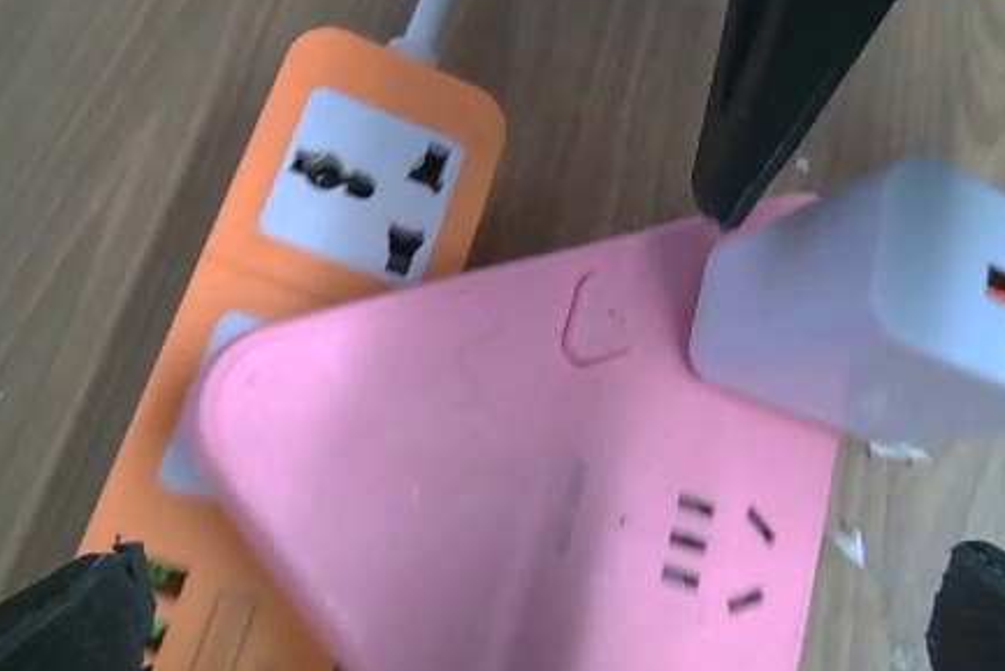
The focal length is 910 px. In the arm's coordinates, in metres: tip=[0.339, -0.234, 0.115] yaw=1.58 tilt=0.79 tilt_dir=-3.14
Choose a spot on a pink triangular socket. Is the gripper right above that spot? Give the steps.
Pink triangular socket: at (546, 539)
Where the gripper would land: (536, 609)
Error right in the picture ≈ 0.002 m
Error up in the picture ≈ 0.011 m
Picture right, in the arm's axes = (cos(yaw), sin(yaw)) = (cos(1.58), sin(1.58)) = (-0.009, 1.000)
Picture up, in the arm's axes = (-sin(yaw), cos(yaw)) = (-1.000, -0.009)
Move = error right × picture right + error up × picture up = 0.002 × (-0.009, 1.000) + 0.011 × (-1.000, -0.009) = (-0.011, 0.002) m
New position = tip + move = (0.339, -0.234) + (-0.011, 0.002) = (0.328, -0.232) m
Distance to move = √((-0.011)² + 0.002²) = 0.011 m
Lined up (within 0.02 m)? 0.011 < 0.02, so yes
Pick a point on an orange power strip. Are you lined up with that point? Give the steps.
Orange power strip: at (356, 200)
Where the gripper would land: (536, 609)
Error right in the picture ≈ -0.035 m
Error up in the picture ≈ 0.077 m
Picture right, in the arm's axes = (cos(yaw), sin(yaw)) = (cos(1.58), sin(1.58)) = (-0.009, 1.000)
Picture up, in the arm's axes = (-sin(yaw), cos(yaw)) = (-1.000, -0.009)
Move = error right × picture right + error up × picture up = -0.035 × (-0.009, 1.000) + 0.077 × (-1.000, -0.009) = (-0.077, -0.036) m
New position = tip + move = (0.339, -0.234) + (-0.077, -0.036) = (0.262, -0.270) m
Distance to move = √((-0.077)² + (-0.036)²) = 0.085 m
Lined up (within 0.02 m)? 0.085 ≥ 0.02, so no
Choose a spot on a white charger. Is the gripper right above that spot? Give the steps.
White charger: at (917, 307)
Where the gripper would land: (536, 609)
Error right in the picture ≈ 0.051 m
Error up in the picture ≈ 0.038 m
Picture right, in the arm's axes = (cos(yaw), sin(yaw)) = (cos(1.58), sin(1.58)) = (-0.009, 1.000)
Picture up, in the arm's axes = (-sin(yaw), cos(yaw)) = (-1.000, -0.009)
Move = error right × picture right + error up × picture up = 0.051 × (-0.009, 1.000) + 0.038 × (-1.000, -0.009) = (-0.038, 0.051) m
New position = tip + move = (0.339, -0.234) + (-0.038, 0.051) = (0.301, -0.183) m
Distance to move = √((-0.038)² + 0.051²) = 0.064 m
Lined up (within 0.02 m)? 0.064 ≥ 0.02, so no
